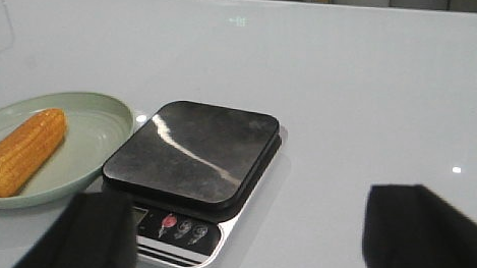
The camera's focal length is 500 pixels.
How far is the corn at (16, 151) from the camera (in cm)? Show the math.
Actual size ≈ 4.6 cm
Endpoints: (4, 138), (36, 171)
Size in the image = √((36 − 4)² + (171 − 138)²) = 46 px
Distance from the camera = focal length × actual size / size in the image = 500 × 4.6 / 46 = 50.0 cm
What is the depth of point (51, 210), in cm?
47.3
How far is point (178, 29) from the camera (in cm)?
86.7
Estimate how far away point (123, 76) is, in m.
0.716
